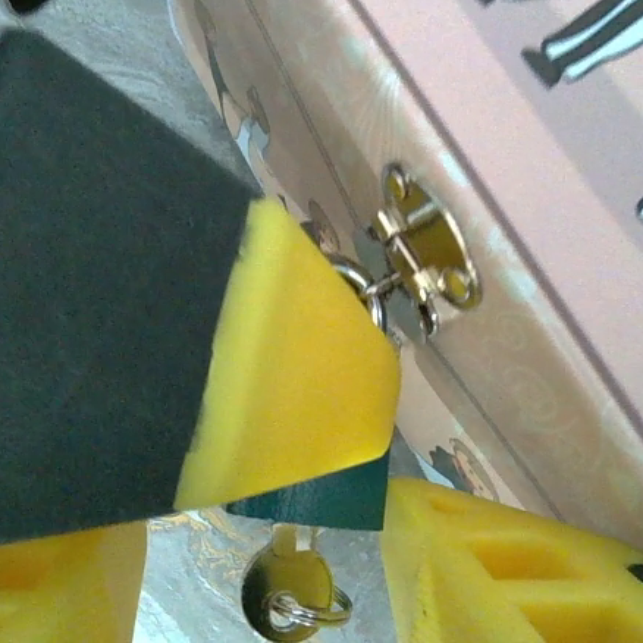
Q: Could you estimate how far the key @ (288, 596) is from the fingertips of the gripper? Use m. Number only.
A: 0.015
